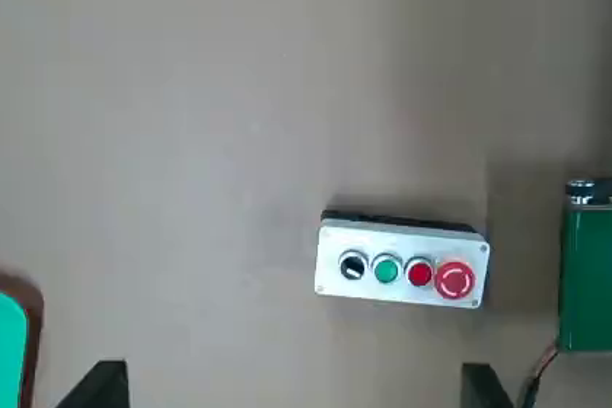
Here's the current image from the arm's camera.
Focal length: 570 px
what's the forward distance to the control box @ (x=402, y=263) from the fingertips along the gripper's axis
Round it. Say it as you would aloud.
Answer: forty centimetres
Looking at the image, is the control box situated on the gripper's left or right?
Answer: right
